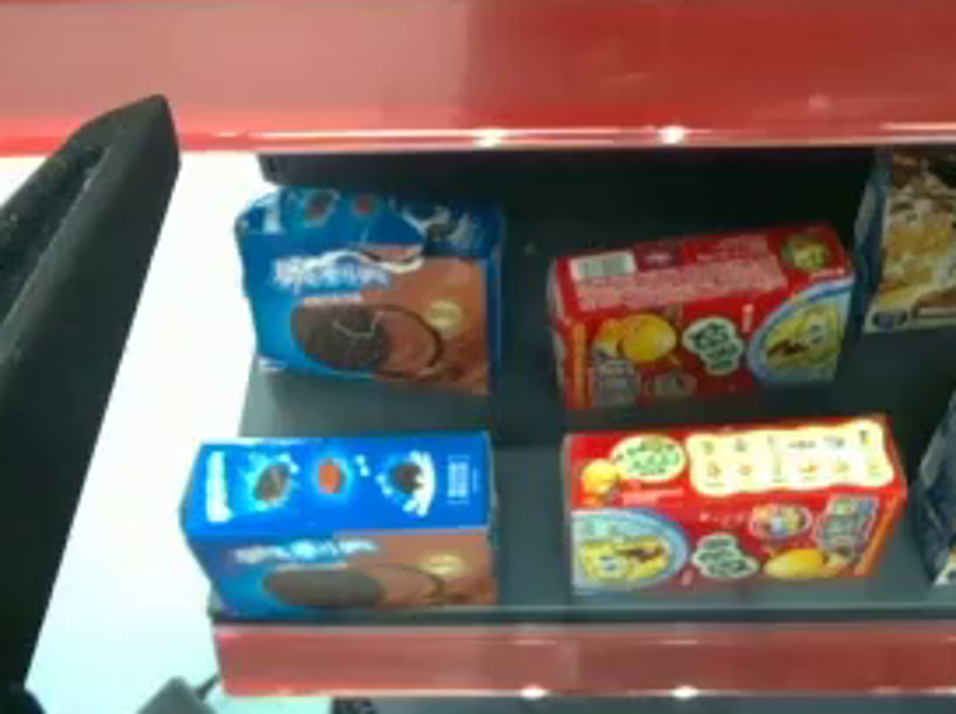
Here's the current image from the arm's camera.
For someone behind the camera facing the same way, is the red wafer box at (x=705, y=502) on their left-hand side?
Answer: no
Moving the red wafer box at (x=705, y=502) away from the photo's centre by pulling: which side is the puller on, right or left?
Answer: right
